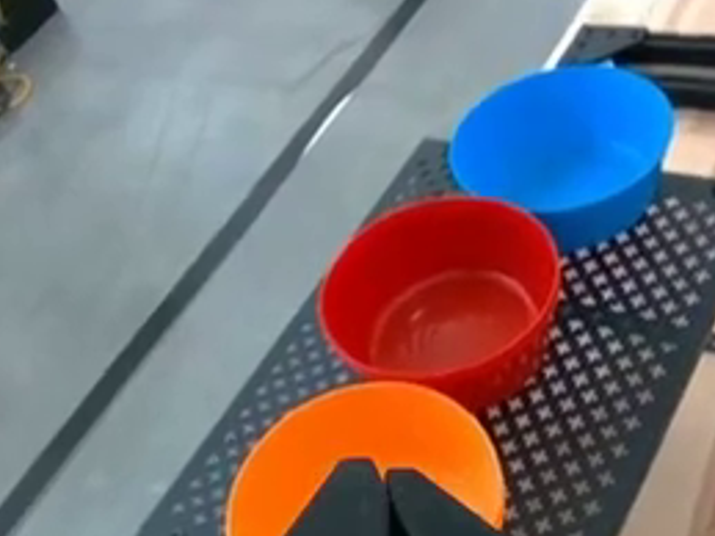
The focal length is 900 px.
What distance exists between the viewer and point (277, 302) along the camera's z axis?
199.9 cm

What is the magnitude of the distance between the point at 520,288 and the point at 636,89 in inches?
5.29

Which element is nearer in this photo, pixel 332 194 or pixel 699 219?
pixel 699 219

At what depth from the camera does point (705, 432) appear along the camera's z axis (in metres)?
0.555

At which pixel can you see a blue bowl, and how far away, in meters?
[567, 142], 0.539 meters

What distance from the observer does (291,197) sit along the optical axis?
225.4 centimetres

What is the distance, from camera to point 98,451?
183.6 cm

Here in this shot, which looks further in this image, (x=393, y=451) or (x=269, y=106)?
(x=269, y=106)

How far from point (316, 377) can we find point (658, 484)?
221 mm

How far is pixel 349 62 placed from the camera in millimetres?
2630

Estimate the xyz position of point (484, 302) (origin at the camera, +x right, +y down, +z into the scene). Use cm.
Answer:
(6.8, 1.9, 48.6)

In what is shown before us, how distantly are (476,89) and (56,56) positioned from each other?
1642 mm

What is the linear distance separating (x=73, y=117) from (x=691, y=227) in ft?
8.738

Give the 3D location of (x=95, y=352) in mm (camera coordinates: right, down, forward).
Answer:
(-616, 198, 2063)

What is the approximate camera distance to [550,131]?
1.770 ft

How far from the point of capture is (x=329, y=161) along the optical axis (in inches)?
91.32

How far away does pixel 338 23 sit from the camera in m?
2.797

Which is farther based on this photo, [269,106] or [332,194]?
[269,106]
